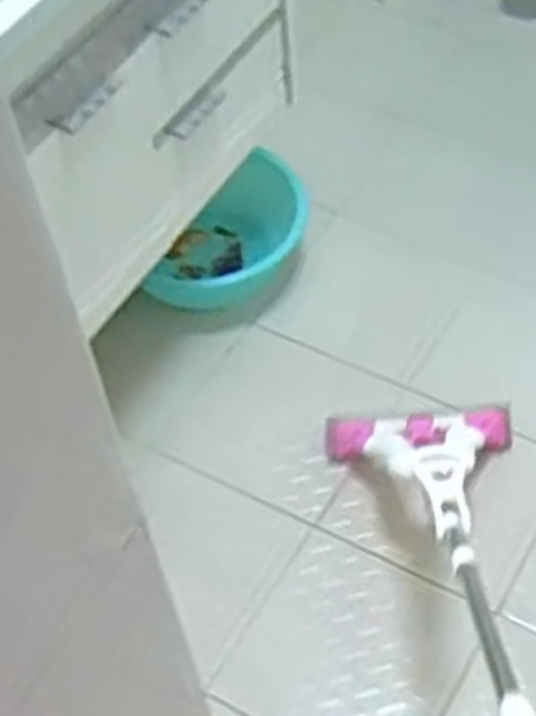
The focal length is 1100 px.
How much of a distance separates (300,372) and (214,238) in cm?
28.3

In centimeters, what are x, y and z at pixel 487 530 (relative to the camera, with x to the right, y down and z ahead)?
(30.5, 24.0, 150.4)

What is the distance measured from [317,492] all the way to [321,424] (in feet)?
0.404

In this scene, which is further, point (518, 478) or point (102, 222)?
point (518, 478)

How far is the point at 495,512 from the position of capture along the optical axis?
1.521 metres

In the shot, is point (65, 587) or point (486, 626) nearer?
point (65, 587)

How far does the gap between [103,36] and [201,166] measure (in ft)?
1.059

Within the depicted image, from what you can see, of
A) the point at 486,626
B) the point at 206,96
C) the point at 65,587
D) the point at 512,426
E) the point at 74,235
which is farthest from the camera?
the point at 512,426

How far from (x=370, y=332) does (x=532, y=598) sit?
1.704ft

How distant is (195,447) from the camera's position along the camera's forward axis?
1.673 meters

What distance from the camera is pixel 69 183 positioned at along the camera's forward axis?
1.261 metres

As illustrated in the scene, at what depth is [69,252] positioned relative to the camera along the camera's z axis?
1325mm

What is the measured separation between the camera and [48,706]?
20.82 inches

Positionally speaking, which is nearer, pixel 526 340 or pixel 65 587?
pixel 65 587

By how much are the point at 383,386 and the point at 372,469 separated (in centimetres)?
16.3

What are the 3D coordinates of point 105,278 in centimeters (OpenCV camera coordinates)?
(-20.2, -9.7, 140.6)

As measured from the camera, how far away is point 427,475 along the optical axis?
135.9 centimetres

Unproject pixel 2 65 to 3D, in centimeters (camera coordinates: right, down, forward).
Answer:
(-24.8, -27.3, 107.9)

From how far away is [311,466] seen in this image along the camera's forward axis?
5.301 ft

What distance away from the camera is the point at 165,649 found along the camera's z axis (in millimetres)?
632

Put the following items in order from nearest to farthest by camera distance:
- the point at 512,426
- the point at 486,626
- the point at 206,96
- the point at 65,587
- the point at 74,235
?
the point at 65,587
the point at 486,626
the point at 74,235
the point at 206,96
the point at 512,426

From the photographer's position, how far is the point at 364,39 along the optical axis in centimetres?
234.5

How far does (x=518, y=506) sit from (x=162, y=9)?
2.601 ft
